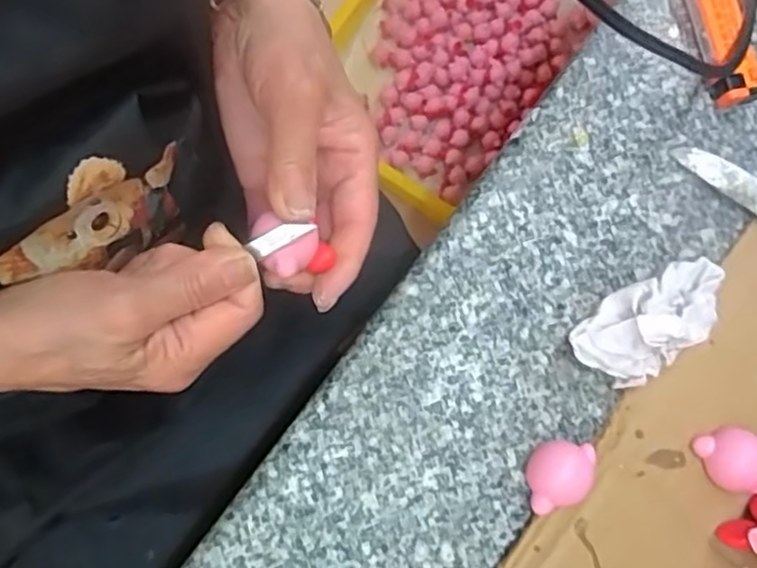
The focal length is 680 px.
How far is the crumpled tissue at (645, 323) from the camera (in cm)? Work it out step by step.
Opposite edges: (587, 368), (722, 268)
Real span ≈ 7.9 cm
Apparent span = √((722 − 587)² + (368 − 268)²) = 168 px
Distance from the camera = focal length × real span / apparent span = 680 × 7.9 / 168 = 32.0 cm
